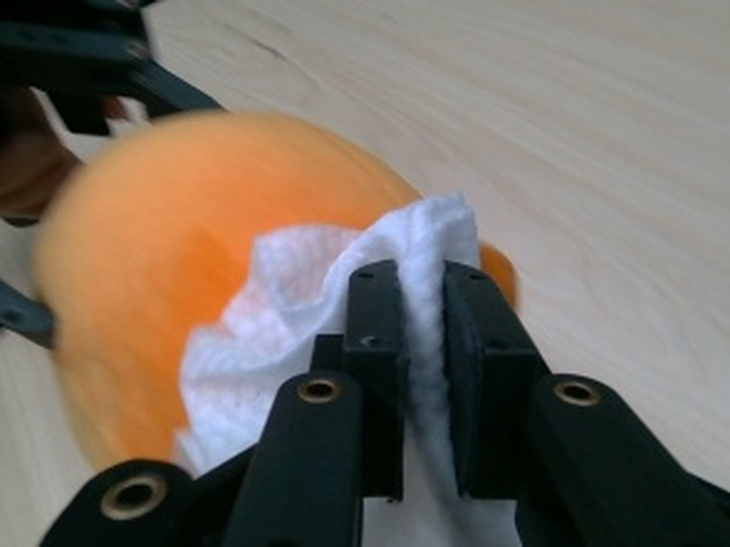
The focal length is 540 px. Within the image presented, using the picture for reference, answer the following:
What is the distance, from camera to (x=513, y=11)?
0.362 metres

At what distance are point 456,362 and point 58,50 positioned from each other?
15.9 centimetres

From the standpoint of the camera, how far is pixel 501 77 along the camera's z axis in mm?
317

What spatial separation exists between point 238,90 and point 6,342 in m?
0.211

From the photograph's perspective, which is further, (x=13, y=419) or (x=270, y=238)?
(x=13, y=419)

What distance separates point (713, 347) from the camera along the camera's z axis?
7.49 inches

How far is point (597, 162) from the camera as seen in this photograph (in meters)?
0.258

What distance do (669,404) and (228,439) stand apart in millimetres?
154

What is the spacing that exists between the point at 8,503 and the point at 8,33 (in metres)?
0.170

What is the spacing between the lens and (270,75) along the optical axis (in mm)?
371

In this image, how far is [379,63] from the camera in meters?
0.354

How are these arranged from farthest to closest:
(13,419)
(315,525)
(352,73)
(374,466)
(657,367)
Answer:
(352,73)
(13,419)
(657,367)
(374,466)
(315,525)

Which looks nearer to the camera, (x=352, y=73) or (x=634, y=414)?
(x=634, y=414)

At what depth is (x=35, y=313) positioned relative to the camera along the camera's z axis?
0.444 feet

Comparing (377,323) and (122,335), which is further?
(122,335)

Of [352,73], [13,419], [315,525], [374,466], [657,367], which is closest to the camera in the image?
[315,525]

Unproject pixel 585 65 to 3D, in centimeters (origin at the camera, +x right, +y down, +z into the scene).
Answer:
(12.8, -12.1, 30.9)

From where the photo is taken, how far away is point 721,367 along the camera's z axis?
0.608 ft

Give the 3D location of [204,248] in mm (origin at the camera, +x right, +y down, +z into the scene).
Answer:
(-39, -6, 131)

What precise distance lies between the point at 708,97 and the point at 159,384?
0.293 m

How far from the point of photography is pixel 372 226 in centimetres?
11.2

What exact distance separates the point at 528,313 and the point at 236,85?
0.265 meters

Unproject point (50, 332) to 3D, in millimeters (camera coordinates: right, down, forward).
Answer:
(-80, 15, 136)
